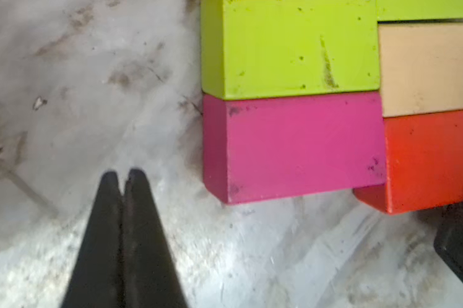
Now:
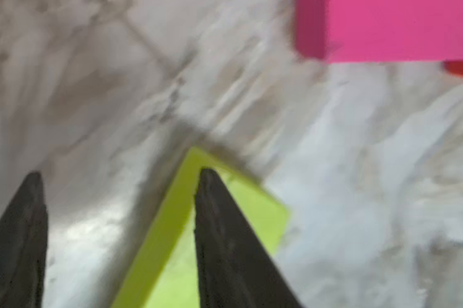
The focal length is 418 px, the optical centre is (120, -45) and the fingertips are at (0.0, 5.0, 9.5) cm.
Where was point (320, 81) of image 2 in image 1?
[225, 214]
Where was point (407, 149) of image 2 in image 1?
[318, 272]
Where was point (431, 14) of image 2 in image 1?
[328, 145]
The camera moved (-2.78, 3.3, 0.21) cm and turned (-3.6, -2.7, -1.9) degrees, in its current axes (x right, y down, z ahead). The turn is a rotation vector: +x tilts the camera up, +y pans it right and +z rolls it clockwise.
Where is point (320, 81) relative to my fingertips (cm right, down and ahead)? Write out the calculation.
Match in image 1: (225, 214)
Lens distortion: small
With the camera's turn undone = (225, 214) rotated by (3.6, 2.7, 1.9) degrees = (234, 185)
Disparity in y = 185 - 81 = 104 px
Pixels from centre = 185 - (-45) = 230 px
Depth = (focal length · move down - pixels from centre · move ahead) / disparity = (418 · 3.3 - 230 · 0.21) / 104 = (1379.4 - 48.3) / 104 = 1331.1 / 104 = 12.8 cm
Right of the camera ≈ 6.1 cm
Down from the camera ≈ 3.6 cm
Offset = (right, down, depth) - fingertips = (6.1, 3.6, 12.8) - (0.0, 5.0, 9.5) = (6.1, -1.4, 3.3) cm
Between the fingers? no
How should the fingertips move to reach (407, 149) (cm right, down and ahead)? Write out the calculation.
Match in image 1: (318, 272)
Lens distortion: small
With the camera's turn undone = (318, 272) rotated by (3.6, 2.7, 1.9) degrees = (323, 245)
Disparity in y = 245 - 149 = 96 px
Pixels from centre = 245 - (-45) = 290 px
Depth = (focal length · move down - pixels from centre · move ahead) / disparity = (418 · 3.3 - 290 · 0.21) / 96 = (1379.4 - 60.9) / 96 = 1318.5 / 96 = 13.7 cm
Right of the camera ≈ 9.4 cm
Down from the camera ≈ 6.0 cm
Offset = (right, down, depth) - fingertips = (9.4, 6.0, 13.7) - (0.0, 5.0, 9.5) = (9.4, 1.0, 4.2) cm
Between the fingers? no
